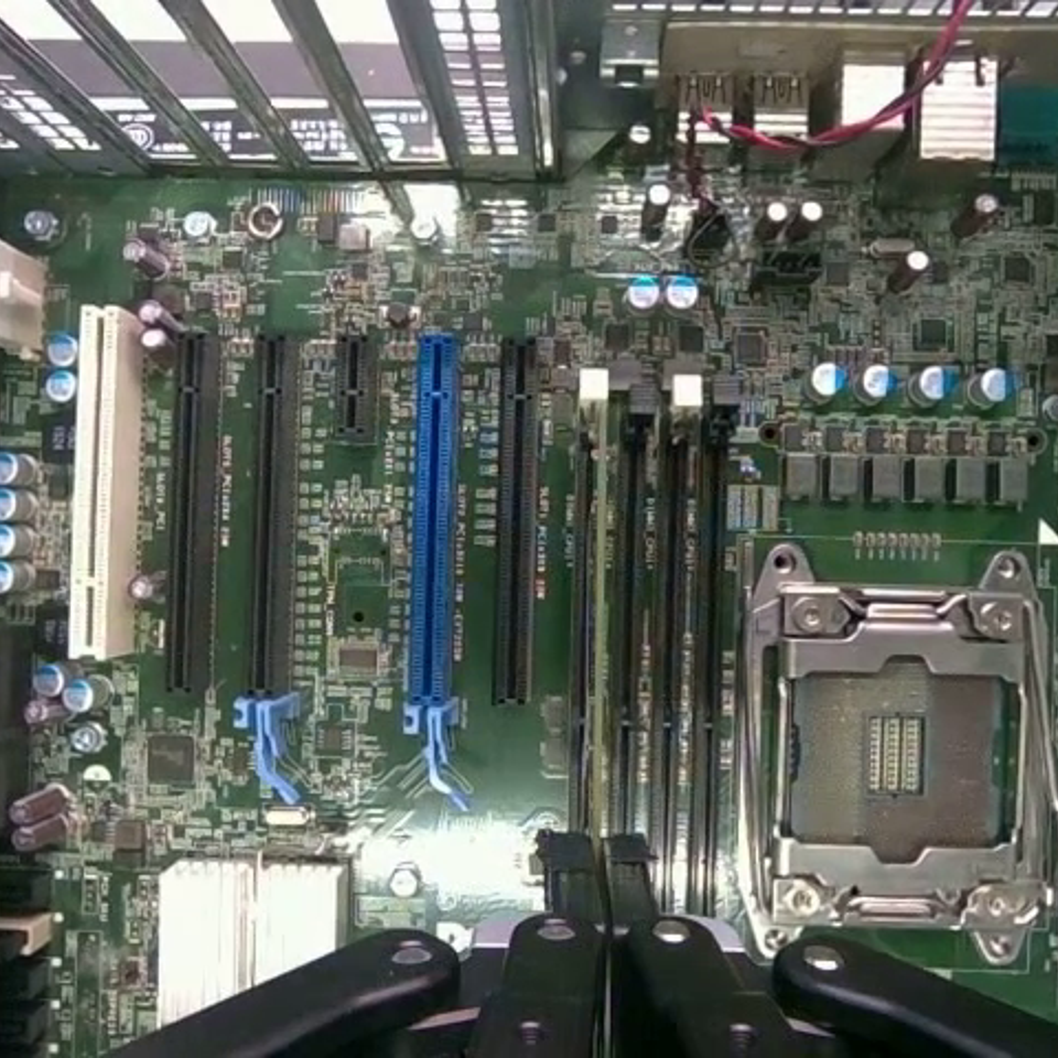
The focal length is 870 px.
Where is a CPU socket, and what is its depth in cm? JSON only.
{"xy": [893, 726], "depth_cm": 21.3}
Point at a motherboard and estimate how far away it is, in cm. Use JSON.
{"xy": [845, 419], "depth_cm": 21.7}
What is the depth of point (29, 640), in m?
0.217
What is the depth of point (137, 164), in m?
0.217
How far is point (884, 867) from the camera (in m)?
0.211
